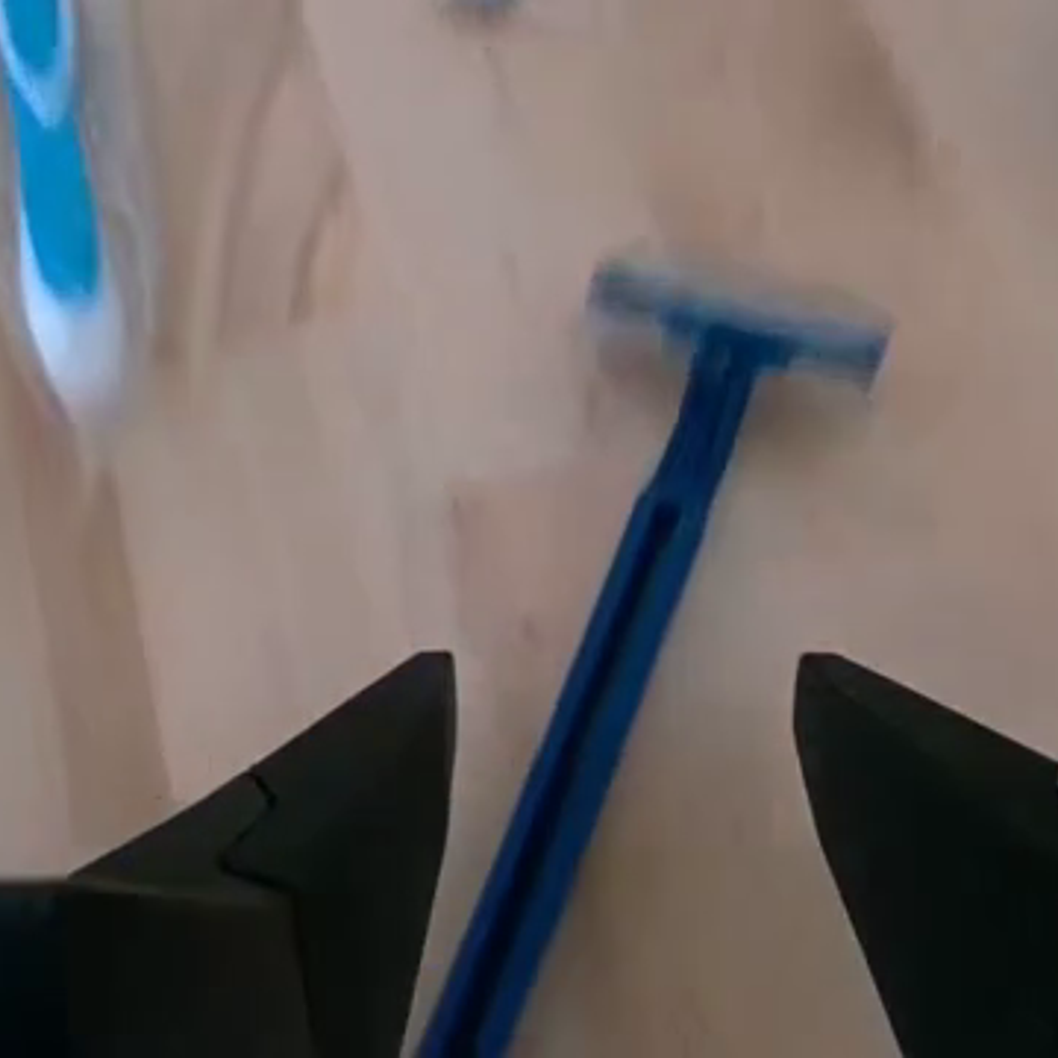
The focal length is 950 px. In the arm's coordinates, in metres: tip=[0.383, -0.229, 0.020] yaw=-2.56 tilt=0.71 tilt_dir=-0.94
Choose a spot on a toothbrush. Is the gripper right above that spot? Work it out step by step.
Toothbrush: at (72, 307)
Spot straight below the gripper: (628, 729)
Gap right in the image ≈ -0.081 m
Gap up in the image ≈ 0.062 m
Image right, in the arm's axes = (cos(yaw), sin(yaw)) = (cos(-2.56), sin(-2.56)) = (-0.836, -0.549)
Image up, in the arm's axes = (-sin(yaw), cos(yaw)) = (0.549, -0.836)
Move = gap right · image right + gap up · image up = -0.081 · (-0.836, -0.549) + 0.062 · (0.549, -0.836) = (0.102, -0.007) m
Target = tip + move = (0.383, -0.229) + (0.102, -0.007) = (0.485, -0.236) m
Length of the move = √(0.102² + (-0.007)²) = 0.102 m
Lined up (within 0.02 m)? 0.102 ≥ 0.02, so no
